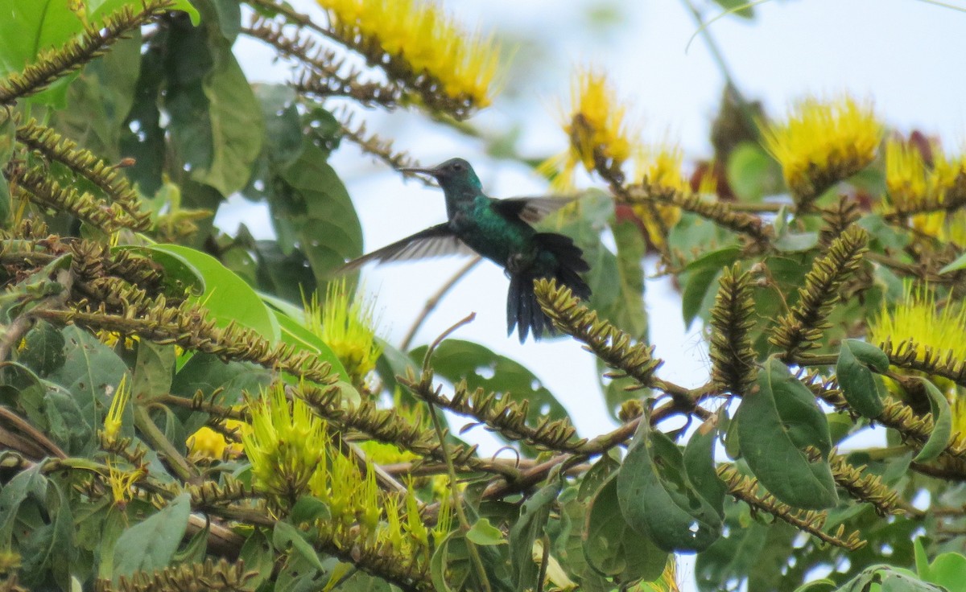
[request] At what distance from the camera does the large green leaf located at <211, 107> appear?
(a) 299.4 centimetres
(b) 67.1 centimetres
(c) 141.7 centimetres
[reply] b
